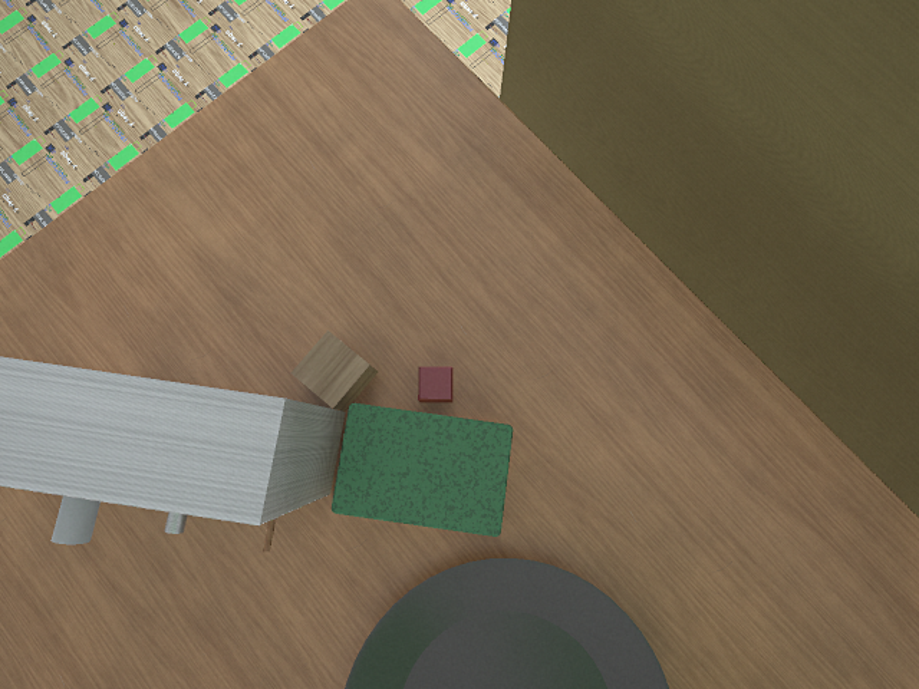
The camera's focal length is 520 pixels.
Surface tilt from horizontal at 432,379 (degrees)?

Roughly 0 deg.

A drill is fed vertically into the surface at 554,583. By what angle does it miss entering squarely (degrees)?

Roughly 20 deg.

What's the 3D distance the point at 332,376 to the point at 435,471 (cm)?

Roughly 8.9 cm.

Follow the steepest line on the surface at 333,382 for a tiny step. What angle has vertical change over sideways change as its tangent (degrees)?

Roughly 0 deg.

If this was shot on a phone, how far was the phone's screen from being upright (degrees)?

Roughly 80 deg.

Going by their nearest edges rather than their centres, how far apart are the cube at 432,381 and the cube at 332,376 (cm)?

Roughly 3.0 cm.

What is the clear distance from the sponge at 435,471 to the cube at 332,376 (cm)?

Roughly 0.7 cm.

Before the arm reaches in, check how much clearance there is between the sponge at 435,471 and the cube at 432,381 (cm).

Roughly 0.8 cm.

